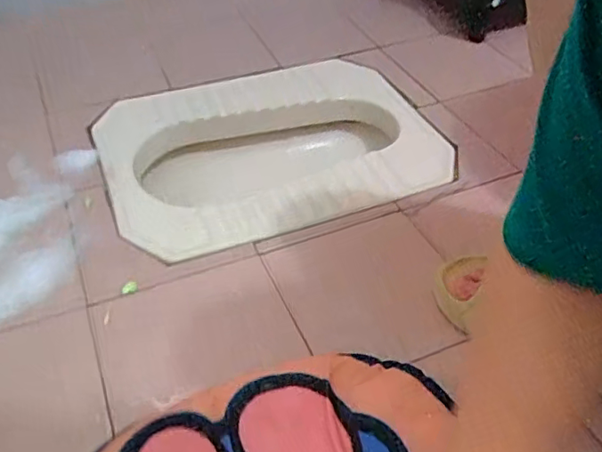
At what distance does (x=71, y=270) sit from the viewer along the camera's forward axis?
63.4 cm

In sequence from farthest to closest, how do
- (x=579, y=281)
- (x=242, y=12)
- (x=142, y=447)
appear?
(x=242, y=12), (x=142, y=447), (x=579, y=281)

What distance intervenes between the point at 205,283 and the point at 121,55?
1.230 ft

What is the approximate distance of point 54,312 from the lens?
1.934 feet

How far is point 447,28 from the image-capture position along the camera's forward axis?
1137mm

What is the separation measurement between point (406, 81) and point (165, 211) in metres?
0.68

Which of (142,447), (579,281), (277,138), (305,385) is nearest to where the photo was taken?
(579,281)

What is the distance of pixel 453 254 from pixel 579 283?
0.35 m

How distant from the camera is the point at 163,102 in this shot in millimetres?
897

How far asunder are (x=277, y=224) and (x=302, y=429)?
11.27 inches

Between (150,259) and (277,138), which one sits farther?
(277,138)

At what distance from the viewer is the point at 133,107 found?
0.88m

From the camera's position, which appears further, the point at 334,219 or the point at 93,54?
the point at 93,54

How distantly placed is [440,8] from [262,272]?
743mm

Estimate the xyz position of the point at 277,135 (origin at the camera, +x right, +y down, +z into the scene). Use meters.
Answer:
(-0.040, -0.154, 0.938)

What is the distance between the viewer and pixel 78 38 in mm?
757

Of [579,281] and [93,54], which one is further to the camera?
[93,54]

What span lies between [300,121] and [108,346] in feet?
1.67

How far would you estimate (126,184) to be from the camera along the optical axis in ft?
2.43

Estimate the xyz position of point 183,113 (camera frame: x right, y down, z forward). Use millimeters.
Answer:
(-200, -193, 938)

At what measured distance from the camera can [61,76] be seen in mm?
838

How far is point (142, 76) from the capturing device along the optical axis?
85.4 centimetres

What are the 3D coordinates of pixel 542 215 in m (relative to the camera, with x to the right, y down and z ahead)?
(0.144, -0.006, 0.326)
